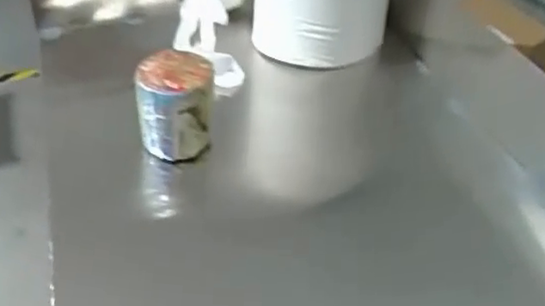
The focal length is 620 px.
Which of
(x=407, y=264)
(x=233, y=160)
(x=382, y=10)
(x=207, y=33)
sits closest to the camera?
(x=233, y=160)

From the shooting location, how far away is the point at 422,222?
1.045 m

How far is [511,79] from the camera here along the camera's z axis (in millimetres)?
861

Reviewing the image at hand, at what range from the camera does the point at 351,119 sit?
93.0 centimetres

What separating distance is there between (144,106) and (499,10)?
844 mm

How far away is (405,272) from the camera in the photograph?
110.4cm

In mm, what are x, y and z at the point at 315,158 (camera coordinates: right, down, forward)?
(62, 9, 956)

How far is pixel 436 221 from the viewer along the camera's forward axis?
3.387ft

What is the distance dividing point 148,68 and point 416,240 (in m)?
0.589

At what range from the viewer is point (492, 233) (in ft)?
3.160

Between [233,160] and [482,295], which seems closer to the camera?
[233,160]

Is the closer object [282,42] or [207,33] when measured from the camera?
[207,33]

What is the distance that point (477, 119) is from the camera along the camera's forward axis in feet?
2.910

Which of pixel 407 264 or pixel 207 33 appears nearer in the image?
pixel 207 33

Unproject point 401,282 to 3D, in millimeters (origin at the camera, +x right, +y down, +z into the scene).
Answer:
(216, 224, 1113)

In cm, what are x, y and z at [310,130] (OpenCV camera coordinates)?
(5.3, -3.3, 93.4)

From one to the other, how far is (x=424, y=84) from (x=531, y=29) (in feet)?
1.673

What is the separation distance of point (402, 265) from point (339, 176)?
0.234 meters

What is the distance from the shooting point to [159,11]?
2.998 ft

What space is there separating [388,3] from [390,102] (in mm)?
169

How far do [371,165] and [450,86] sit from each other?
0.518ft

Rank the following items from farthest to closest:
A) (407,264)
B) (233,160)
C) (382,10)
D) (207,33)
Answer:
(407,264)
(382,10)
(207,33)
(233,160)

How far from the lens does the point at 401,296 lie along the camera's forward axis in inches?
43.91
